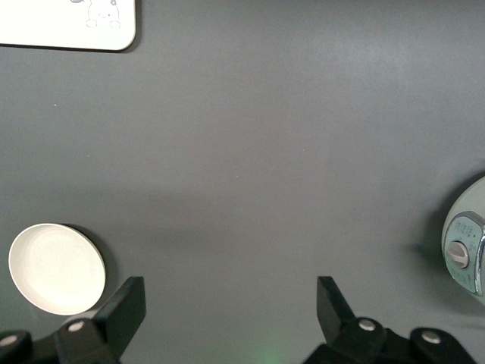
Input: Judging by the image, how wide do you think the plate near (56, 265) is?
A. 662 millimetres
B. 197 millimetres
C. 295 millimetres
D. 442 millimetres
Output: B. 197 millimetres
